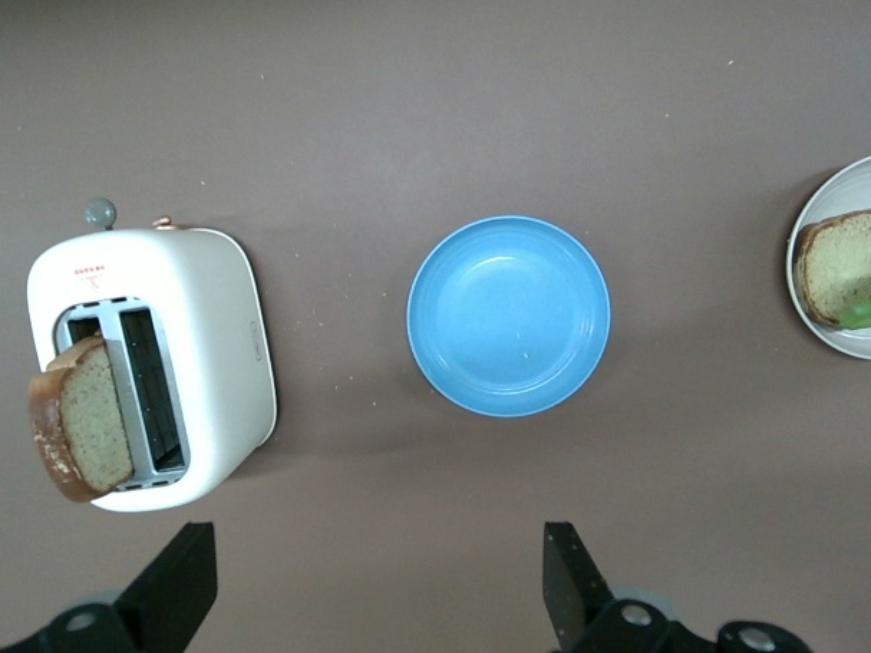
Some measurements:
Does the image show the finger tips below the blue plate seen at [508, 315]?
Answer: yes
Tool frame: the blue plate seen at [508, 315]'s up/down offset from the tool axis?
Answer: 3.5cm up
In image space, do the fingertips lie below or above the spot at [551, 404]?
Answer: below
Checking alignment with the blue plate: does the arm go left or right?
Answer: right
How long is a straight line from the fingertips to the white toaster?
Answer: 34.7cm
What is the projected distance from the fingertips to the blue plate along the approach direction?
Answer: 40.2cm
